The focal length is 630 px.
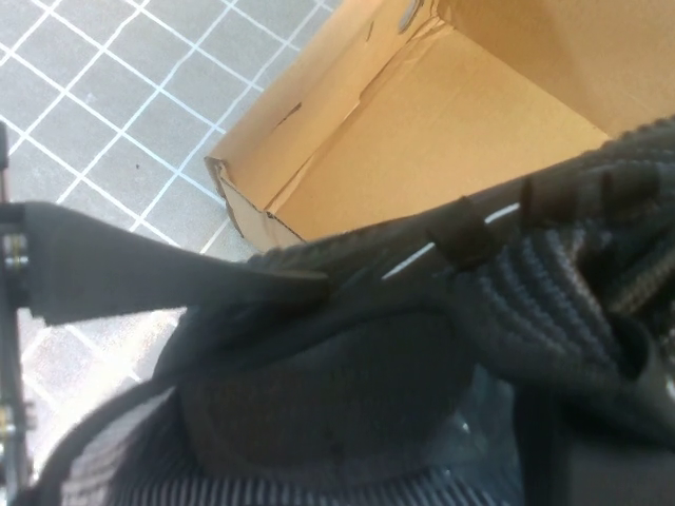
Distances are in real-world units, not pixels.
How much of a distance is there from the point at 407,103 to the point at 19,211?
1.111 ft

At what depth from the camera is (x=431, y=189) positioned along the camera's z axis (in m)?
0.413

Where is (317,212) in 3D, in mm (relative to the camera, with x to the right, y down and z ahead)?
(-7, -31, 411)

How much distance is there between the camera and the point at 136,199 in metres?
0.417

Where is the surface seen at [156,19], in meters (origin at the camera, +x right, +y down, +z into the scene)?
(-0.120, -0.169, 0.448)

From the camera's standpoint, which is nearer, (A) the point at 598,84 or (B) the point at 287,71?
(B) the point at 287,71

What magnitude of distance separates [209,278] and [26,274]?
33 mm

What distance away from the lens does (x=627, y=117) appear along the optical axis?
15.35 inches

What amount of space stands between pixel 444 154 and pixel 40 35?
0.290m

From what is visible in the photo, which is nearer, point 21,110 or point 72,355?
point 72,355

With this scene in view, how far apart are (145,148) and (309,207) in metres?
0.118

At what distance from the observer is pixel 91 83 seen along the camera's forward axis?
43.6 centimetres

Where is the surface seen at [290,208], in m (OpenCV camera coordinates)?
(-0.025, -0.034, 0.411)

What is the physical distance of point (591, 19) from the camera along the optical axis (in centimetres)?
34.6

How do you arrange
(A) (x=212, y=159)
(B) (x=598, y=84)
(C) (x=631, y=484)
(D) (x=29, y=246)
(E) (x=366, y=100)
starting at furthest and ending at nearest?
(E) (x=366, y=100)
(B) (x=598, y=84)
(A) (x=212, y=159)
(D) (x=29, y=246)
(C) (x=631, y=484)

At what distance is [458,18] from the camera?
1.365 feet

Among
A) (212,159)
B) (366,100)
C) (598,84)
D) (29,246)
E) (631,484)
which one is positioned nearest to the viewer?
(631,484)

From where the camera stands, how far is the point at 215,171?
0.299 metres

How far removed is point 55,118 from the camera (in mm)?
430

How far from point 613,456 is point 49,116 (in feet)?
1.424

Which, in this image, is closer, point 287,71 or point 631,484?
point 631,484

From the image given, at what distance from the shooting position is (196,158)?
0.424m
